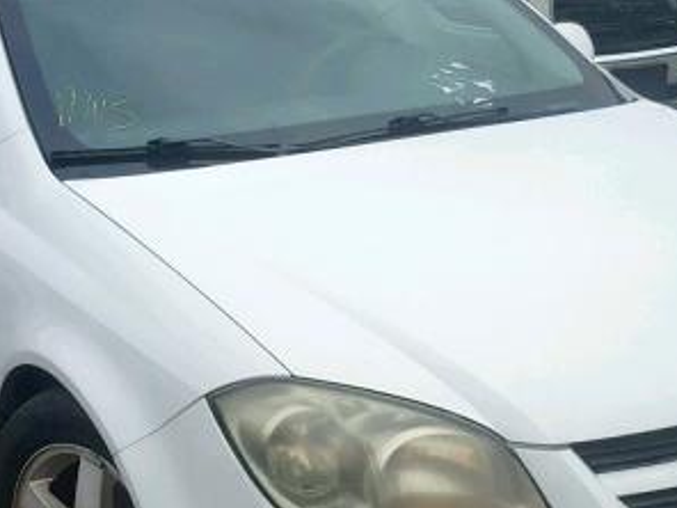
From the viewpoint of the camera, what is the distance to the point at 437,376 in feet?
7.97

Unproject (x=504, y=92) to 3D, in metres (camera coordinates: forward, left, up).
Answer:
(3.74, -0.41, 0.40)

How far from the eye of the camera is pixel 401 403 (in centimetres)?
239

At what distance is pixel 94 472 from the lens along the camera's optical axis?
279 centimetres

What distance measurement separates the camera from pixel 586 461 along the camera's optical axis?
237 centimetres

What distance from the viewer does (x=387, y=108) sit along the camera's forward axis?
139 inches

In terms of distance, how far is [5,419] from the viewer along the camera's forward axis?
3174mm

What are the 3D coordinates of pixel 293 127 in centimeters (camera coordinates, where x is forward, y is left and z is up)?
(337, 10, 28)

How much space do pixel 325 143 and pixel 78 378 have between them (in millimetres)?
863

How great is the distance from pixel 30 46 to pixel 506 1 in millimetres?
1422

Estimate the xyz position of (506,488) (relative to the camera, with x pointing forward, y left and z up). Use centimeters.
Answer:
(235, -26, -37)

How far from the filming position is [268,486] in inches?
93.5

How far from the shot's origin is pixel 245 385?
245cm

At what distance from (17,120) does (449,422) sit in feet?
4.34

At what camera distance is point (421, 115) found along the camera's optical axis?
11.6 feet

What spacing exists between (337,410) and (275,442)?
11 centimetres
